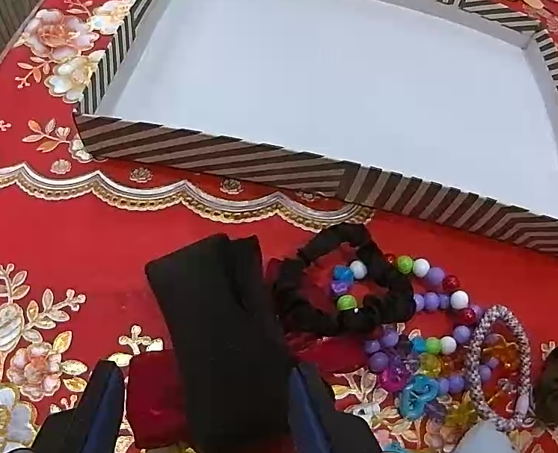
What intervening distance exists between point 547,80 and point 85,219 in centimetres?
37.1

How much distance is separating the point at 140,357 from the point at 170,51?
21.5 cm

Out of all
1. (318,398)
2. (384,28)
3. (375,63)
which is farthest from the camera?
(384,28)

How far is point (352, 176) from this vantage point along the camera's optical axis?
232 millimetres

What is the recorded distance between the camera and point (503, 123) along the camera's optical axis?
1.021ft

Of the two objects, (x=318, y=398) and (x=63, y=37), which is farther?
(x=63, y=37)

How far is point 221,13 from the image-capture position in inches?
13.11

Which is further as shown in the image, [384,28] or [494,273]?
[384,28]

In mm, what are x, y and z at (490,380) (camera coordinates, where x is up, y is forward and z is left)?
(-76, 214, -113)

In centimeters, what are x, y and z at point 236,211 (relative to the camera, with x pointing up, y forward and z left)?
(0.8, 24.8, 2.3)

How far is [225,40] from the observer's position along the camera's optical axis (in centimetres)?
31.5

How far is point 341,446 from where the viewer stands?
0.085 meters

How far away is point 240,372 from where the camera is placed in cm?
15.4

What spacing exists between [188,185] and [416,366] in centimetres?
15.3

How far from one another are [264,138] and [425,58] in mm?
161

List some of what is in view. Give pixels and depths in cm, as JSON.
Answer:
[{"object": "black fabric pouch", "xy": [217, 354], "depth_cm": 15.8}]

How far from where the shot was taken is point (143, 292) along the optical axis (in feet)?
0.717

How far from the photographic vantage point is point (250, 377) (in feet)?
0.500
